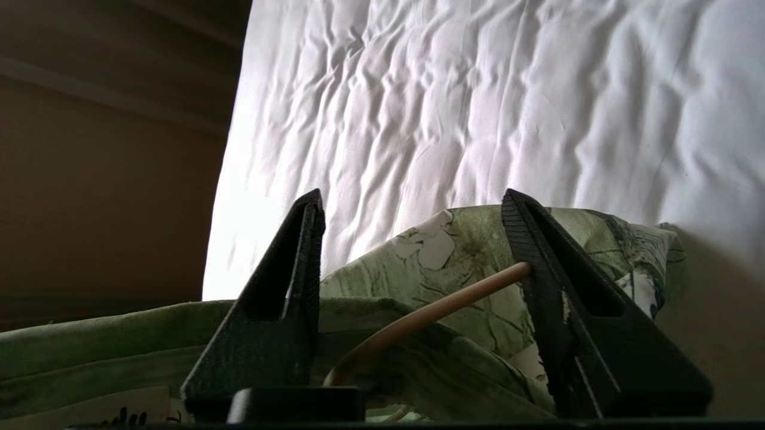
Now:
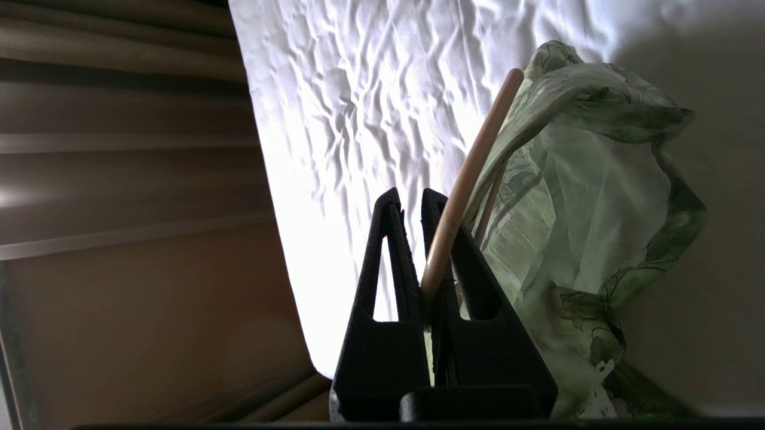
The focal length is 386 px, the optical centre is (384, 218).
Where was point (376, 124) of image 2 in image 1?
[378, 75]
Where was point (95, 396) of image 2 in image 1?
out of view
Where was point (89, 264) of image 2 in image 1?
[3, 96]
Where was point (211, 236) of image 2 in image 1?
[162, 129]
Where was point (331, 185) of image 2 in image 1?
[299, 125]
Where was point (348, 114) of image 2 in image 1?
[351, 52]
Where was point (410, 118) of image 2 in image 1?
[418, 84]
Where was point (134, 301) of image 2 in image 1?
[43, 160]
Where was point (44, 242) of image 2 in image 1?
out of view
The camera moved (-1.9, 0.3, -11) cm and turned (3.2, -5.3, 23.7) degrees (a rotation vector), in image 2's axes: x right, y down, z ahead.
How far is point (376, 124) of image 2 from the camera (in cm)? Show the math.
Same point in image 1: (378, 75)
Lens distortion: small
With the camera's turn undone = (378, 75) rotated by (-3.2, 5.3, -23.7) degrees = (361, 106)
Disparity in y = 106 - 124 = -18 px
Pixels from centre = 106 - 218 = -112 px
Depth = (focal length * move down - pixels from centre * move ahead) / disparity = (386 * 0.3 - (-112) * (-11)) / (-18) = (115.8 - 1232) / (-18) = -1116.2 / (-18) = 62.0 cm
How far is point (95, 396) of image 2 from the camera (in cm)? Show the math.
Same point in image 1: out of view, so can't triangulate
Estimated depth: about 132.7 cm
